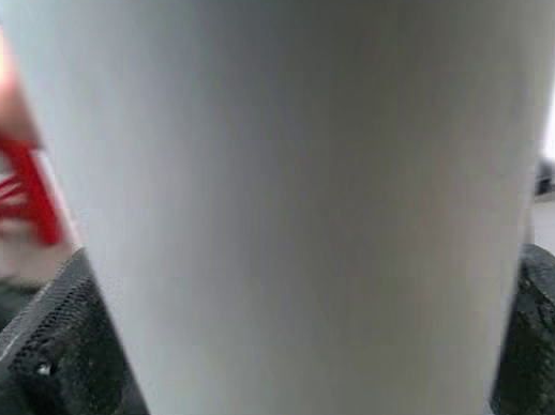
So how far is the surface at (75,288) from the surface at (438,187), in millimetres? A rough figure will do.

My estimate is 55 mm.

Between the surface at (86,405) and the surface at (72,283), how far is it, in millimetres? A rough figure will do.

It comes to 18 mm.

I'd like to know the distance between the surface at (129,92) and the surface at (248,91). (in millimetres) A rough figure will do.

approx 12 mm

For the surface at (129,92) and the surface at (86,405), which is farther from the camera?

The farther one is the surface at (86,405).

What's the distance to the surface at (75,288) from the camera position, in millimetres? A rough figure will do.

67 mm or so.

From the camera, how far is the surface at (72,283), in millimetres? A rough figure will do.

67 mm or so.

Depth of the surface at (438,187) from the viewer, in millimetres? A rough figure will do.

Somewhere near 44 mm.

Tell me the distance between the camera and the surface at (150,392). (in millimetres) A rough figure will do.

Estimated at 64 mm.

